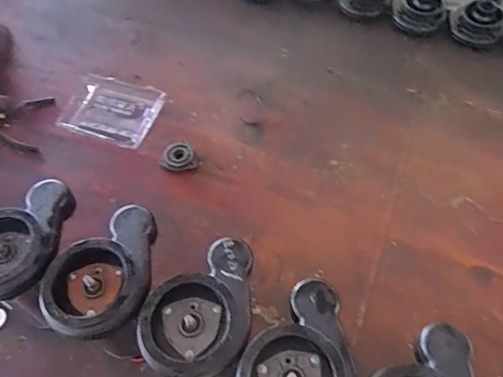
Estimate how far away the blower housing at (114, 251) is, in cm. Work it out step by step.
Edges: (42, 314), (157, 228)
True size ≈ 17.2 cm
Apparent size = √((157 − 42)² + (314 − 228)²) = 144 px
Focal length ≈ 450 px
Depth = focal length × true size / apparent size = 450 × 17.2 / 144 = 53.8 cm
